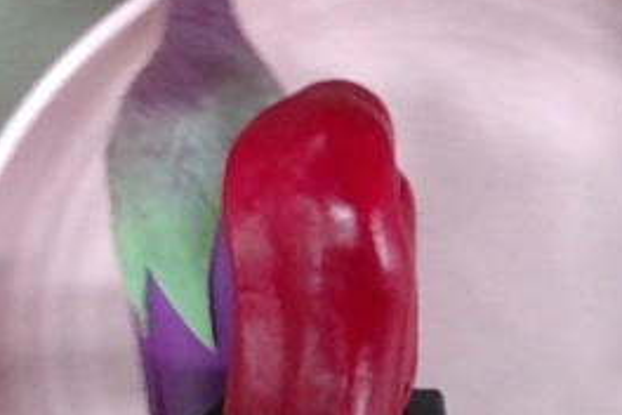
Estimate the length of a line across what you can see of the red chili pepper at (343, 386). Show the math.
Real size ≈ 2.5 cm
Endpoints: (226, 381), (410, 390)
Apparent size = √((410 - 226)² + (390 - 381)²) = 184 px
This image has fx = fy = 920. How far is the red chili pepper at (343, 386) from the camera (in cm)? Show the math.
Distance from the camera = focal length · real size / apparent size = 920 · 2.5 / 184 = 12.5 cm
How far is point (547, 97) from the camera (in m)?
0.203
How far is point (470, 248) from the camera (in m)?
0.210
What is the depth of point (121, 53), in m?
0.174
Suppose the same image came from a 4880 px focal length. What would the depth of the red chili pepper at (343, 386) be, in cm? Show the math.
Distance from the camera = focal length · real size / apparent size = 4880 · 2.5 / 184 = 66.3 cm
